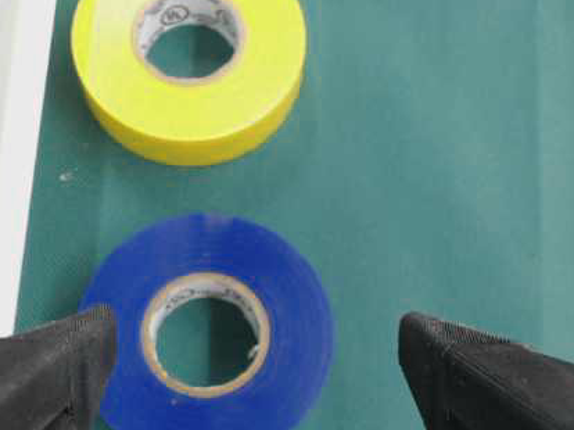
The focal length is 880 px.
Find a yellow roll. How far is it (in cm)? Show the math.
Position in the image: (207, 121)
Opposite edges: (75, 65), (302, 65)
Size in the image = 302 - 75 = 227 px
Real size ≈ 7.1 cm
Distance from the camera = focal length * real size / size in the image = 880 * 7.1 / 227 = 27.5 cm
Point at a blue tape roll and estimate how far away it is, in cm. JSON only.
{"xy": [182, 260], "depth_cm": 26.0}
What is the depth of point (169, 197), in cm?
28.4
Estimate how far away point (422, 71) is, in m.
0.299
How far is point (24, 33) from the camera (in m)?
0.250
